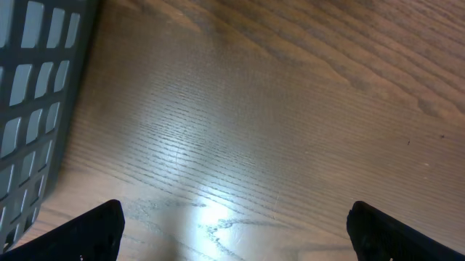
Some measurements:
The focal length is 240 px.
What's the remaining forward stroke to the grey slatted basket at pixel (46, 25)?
8.6 centimeters forward.
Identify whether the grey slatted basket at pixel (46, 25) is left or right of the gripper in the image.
That's left.
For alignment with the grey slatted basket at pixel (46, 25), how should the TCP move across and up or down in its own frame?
Go 11.5 centimeters left and 6.7 centimeters up.
